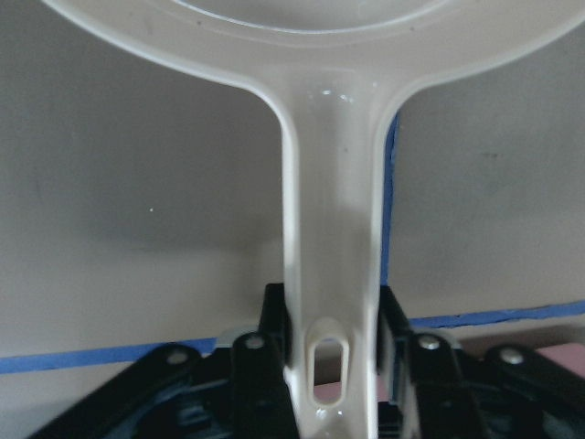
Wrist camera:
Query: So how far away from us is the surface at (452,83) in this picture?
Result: 7.9 in
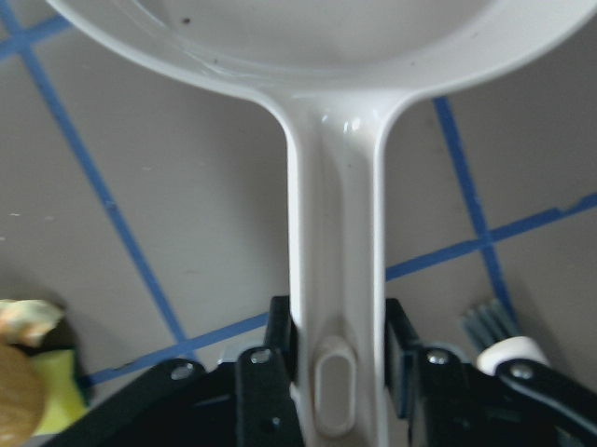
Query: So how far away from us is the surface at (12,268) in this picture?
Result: 11.2 in
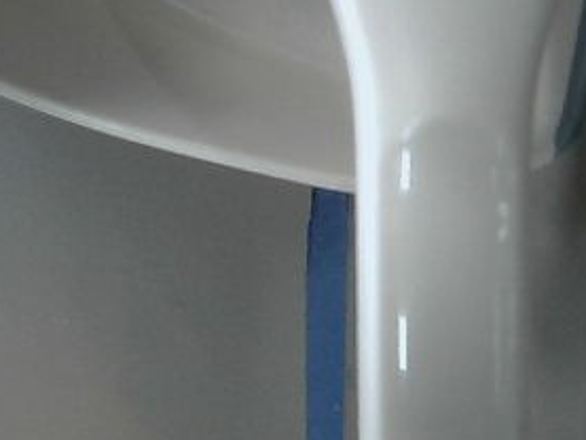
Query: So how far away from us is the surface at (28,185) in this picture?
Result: 10.0 in
